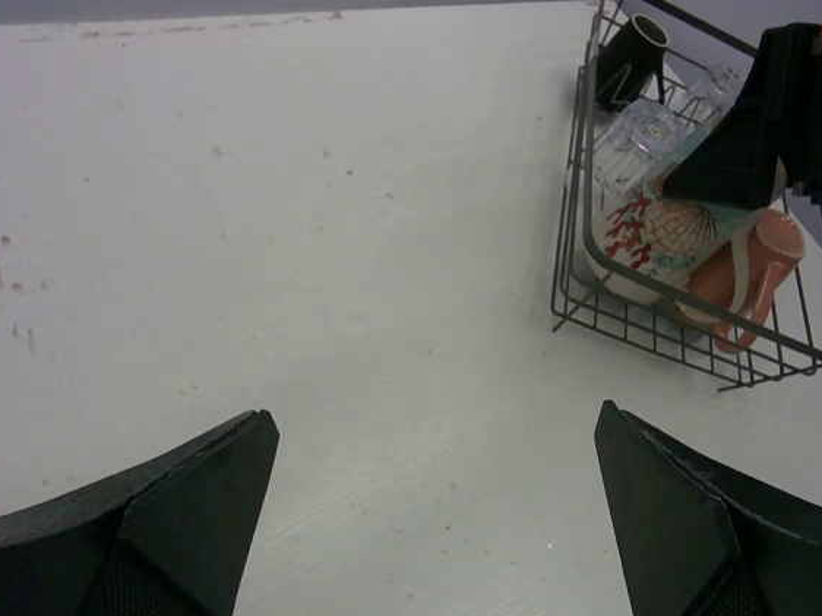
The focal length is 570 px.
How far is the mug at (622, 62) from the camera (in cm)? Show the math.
True size: about 6.8 cm
Endpoints: (597, 60), (661, 67)
Size in the image = sqrt((661 - 597)^2 + (67 - 60)^2) = 64 px
Distance from the camera = focal length * true size / size in the image = 570 * 6.8 / 64 = 60.6 cm
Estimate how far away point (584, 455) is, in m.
0.452
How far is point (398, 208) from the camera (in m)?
0.501
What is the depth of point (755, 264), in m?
0.452
